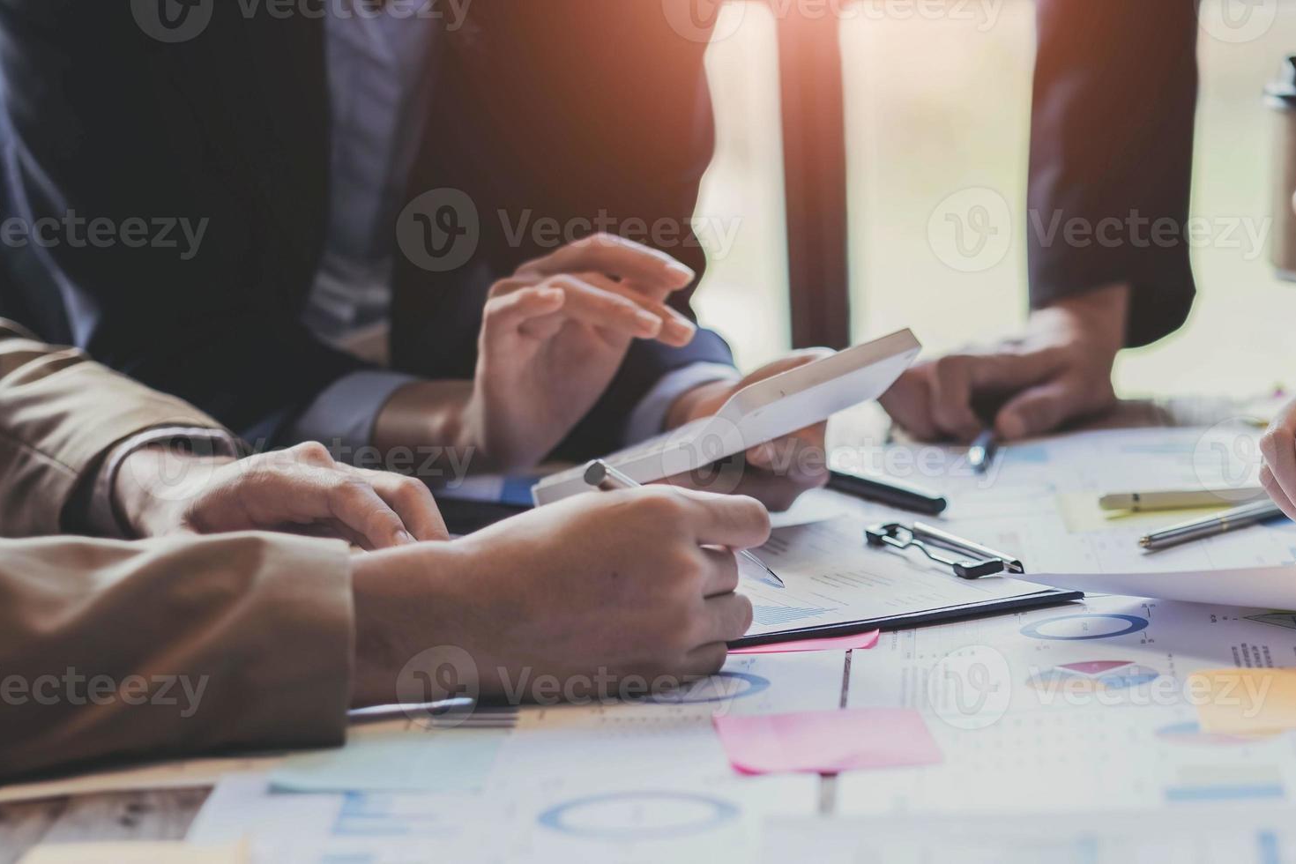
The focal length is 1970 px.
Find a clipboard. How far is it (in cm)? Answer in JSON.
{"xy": [938, 564], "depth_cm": 95.5}
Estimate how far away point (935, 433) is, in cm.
127.0
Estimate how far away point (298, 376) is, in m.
1.227
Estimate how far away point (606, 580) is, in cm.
78.3
